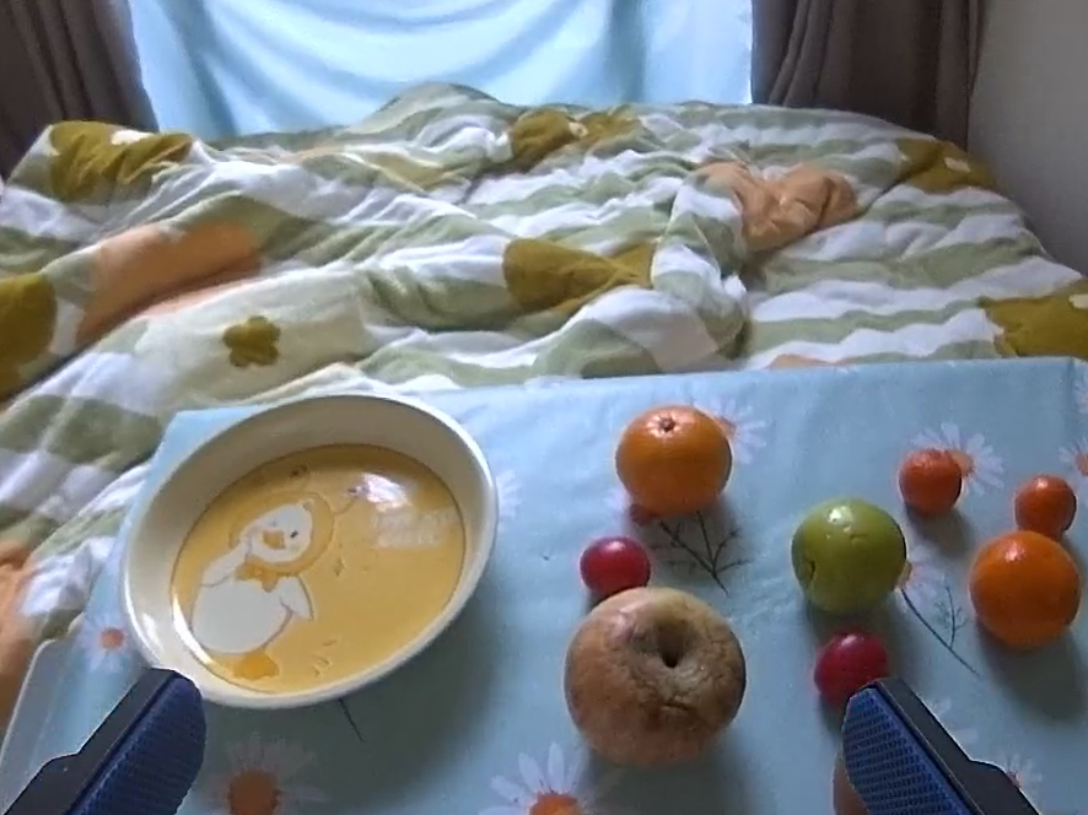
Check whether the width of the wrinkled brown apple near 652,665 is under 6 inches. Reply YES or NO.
YES

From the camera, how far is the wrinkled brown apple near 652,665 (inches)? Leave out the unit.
10.5

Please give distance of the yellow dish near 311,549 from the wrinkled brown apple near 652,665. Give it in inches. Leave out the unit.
8.0

